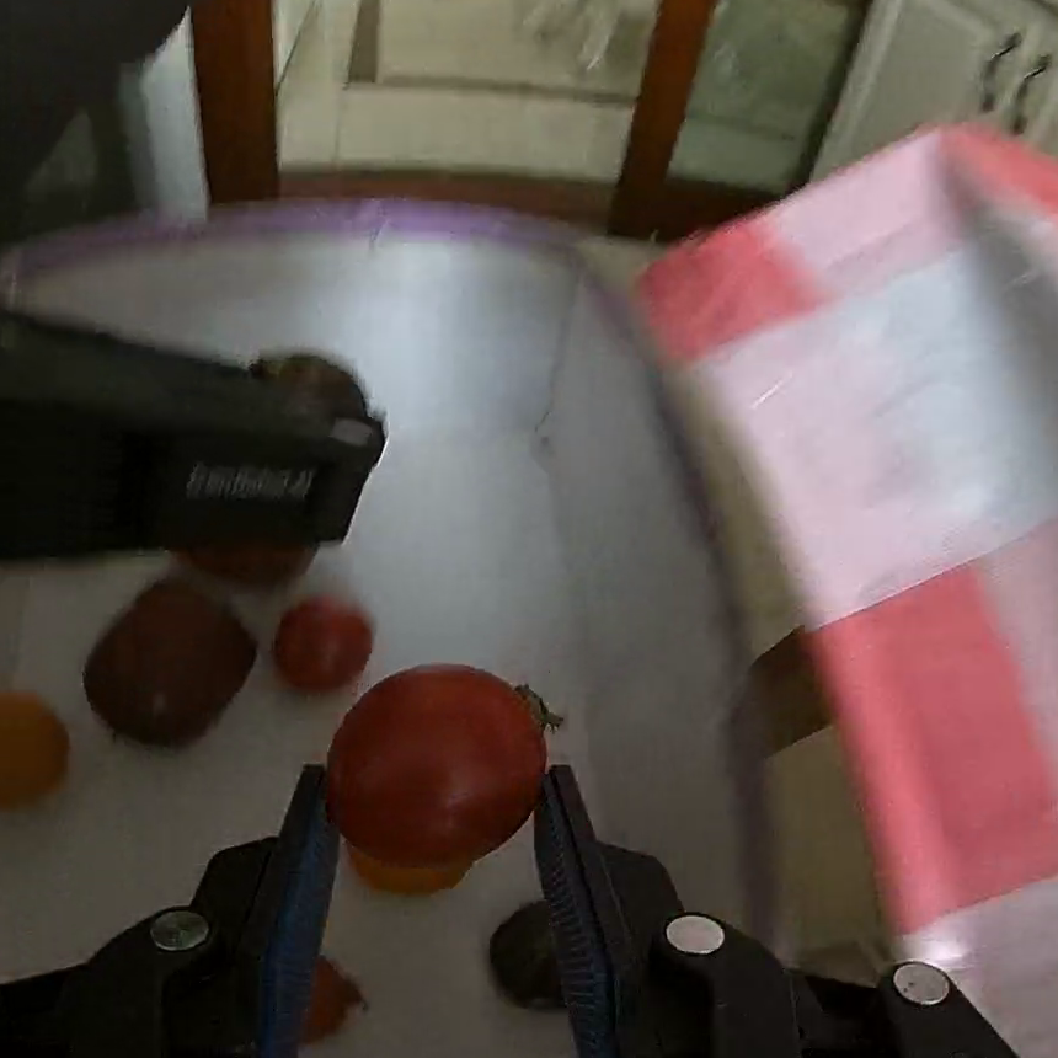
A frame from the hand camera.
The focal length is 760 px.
(1) The dark fruit @ <174, 656> vs the red tomato @ <441, 755>, which is nearer the lens? Reply in plain English.
Solution: Looking at the dark fruit @ <174, 656> and the red tomato @ <441, 755>, the camera sits closer to the red tomato.
(2) open gripper how much for the red tomato @ <441, 755>? Roughly is fine. Reply in plain English.
Solution: Width-wise, the red tomato @ <441, 755> comes in at 3cm.
